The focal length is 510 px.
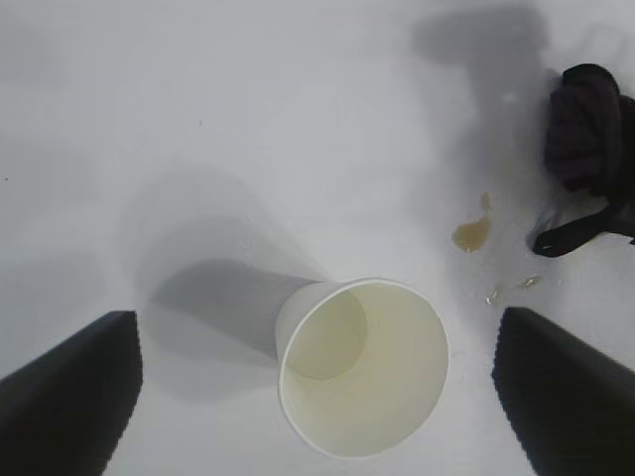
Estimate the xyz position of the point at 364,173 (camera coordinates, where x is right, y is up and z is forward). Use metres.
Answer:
(0.023, 0.029, 0.290)

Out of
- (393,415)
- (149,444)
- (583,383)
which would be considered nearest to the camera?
(583,383)

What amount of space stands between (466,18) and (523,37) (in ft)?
0.12

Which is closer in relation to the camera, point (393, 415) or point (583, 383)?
point (583, 383)

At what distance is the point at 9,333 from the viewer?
0.24 meters

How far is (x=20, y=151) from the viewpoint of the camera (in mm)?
246

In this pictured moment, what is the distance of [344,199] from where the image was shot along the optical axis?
287mm

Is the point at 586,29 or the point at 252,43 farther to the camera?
the point at 586,29

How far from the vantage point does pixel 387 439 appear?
21.2 cm

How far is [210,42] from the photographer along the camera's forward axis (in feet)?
0.89

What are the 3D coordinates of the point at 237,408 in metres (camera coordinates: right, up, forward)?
(-0.046, -0.097, 0.272)

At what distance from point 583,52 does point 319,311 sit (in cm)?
22.4

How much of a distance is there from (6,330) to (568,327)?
0.31 metres

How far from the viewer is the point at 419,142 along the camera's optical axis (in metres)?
0.30

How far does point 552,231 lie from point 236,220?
0.19 metres

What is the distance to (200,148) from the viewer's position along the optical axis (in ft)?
0.88

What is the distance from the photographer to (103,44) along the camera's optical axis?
0.26 metres

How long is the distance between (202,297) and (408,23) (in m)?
0.19

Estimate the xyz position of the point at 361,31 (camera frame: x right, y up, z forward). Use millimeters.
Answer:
(21, 109, 290)

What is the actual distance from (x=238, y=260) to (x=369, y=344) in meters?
0.09

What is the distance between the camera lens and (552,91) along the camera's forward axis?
1.028 ft

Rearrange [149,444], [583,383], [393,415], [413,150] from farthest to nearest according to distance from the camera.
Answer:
[413,150] → [149,444] → [393,415] → [583,383]

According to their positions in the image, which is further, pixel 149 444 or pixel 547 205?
pixel 547 205
